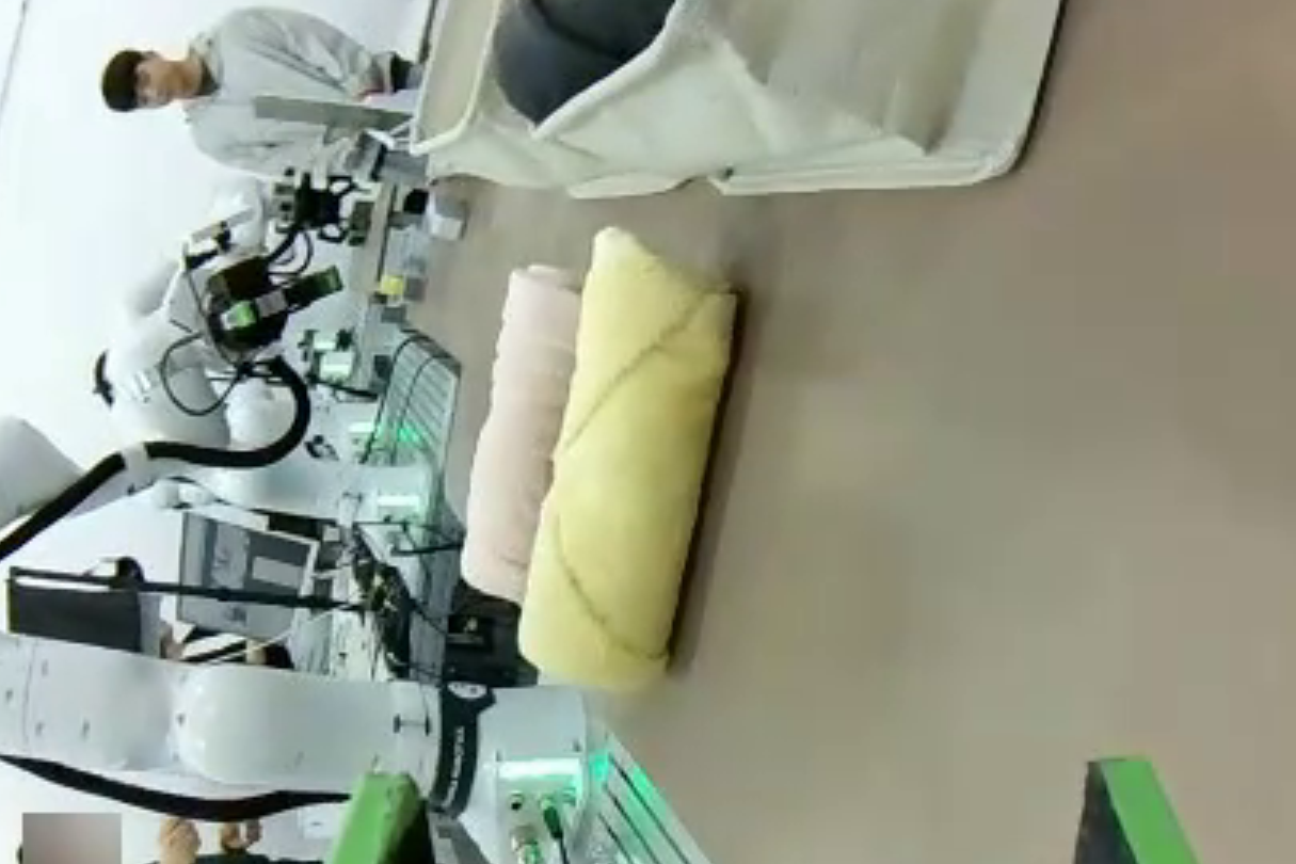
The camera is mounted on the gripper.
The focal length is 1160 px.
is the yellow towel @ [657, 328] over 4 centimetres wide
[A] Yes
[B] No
A
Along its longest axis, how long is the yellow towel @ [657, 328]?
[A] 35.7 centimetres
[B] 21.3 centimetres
B
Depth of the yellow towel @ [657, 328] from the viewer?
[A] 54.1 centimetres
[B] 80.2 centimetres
A
